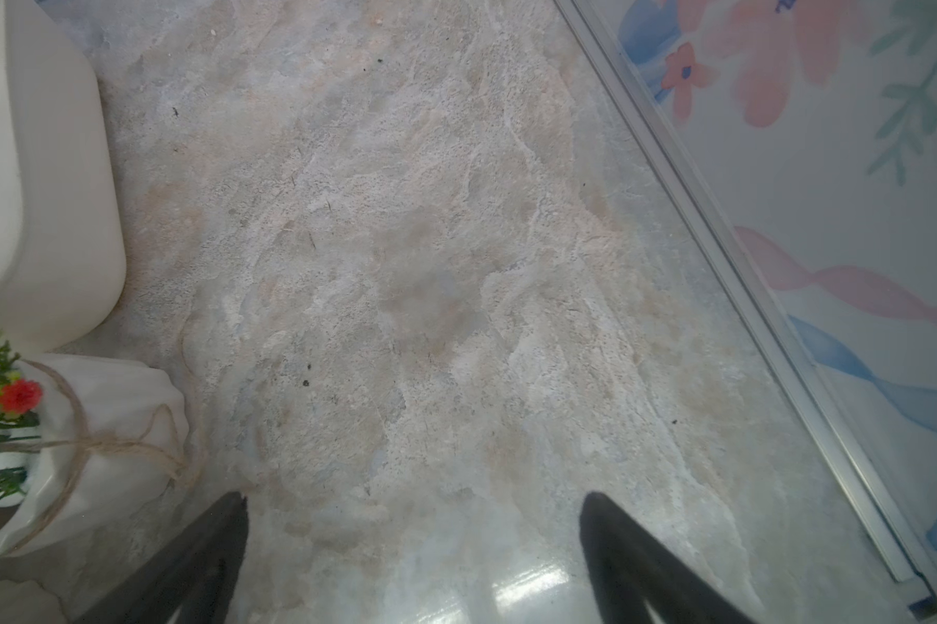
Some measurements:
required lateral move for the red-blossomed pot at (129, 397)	left
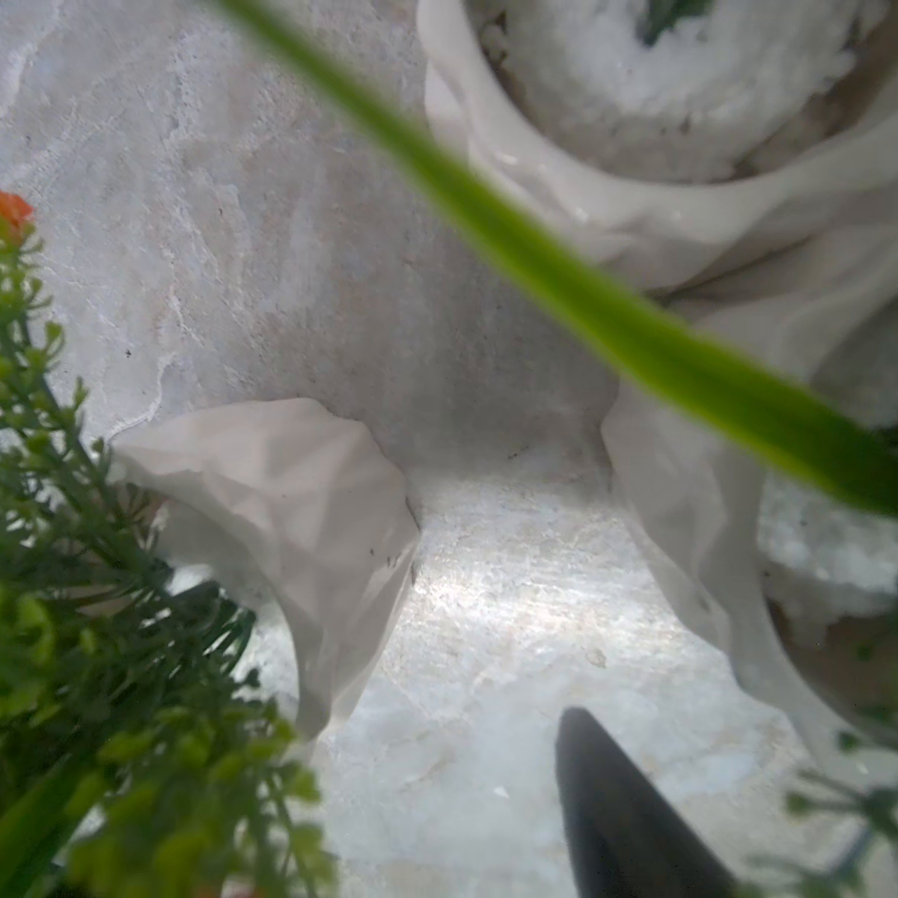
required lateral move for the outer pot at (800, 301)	right
